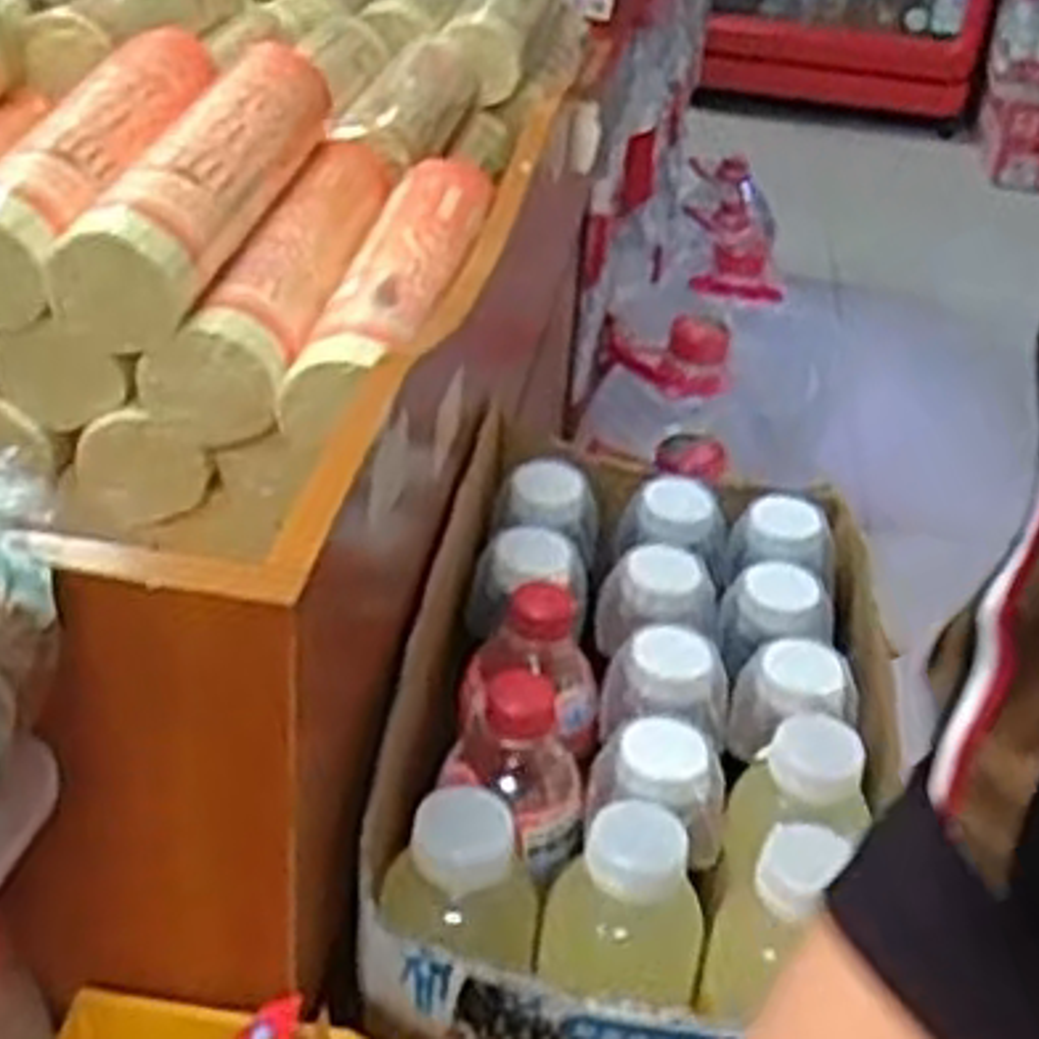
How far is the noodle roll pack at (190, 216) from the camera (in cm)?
77.9
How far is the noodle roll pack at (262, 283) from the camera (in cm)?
79.8
